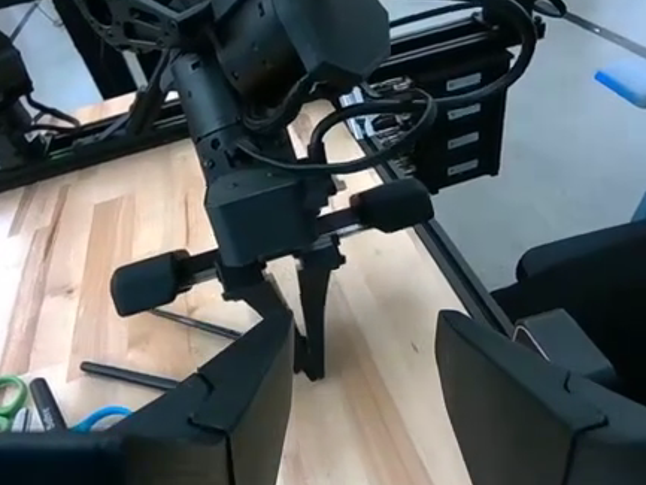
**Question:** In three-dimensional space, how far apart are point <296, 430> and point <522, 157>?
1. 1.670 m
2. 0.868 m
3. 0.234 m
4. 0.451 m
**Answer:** 1. 1.670 m

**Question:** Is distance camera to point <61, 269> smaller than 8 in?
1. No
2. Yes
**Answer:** 1. No

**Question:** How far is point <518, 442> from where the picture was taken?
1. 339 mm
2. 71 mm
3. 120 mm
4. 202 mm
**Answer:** 2. 71 mm

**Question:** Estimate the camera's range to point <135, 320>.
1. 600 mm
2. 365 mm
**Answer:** 2. 365 mm

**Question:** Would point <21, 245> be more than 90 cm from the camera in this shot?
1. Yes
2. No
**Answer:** 2. No

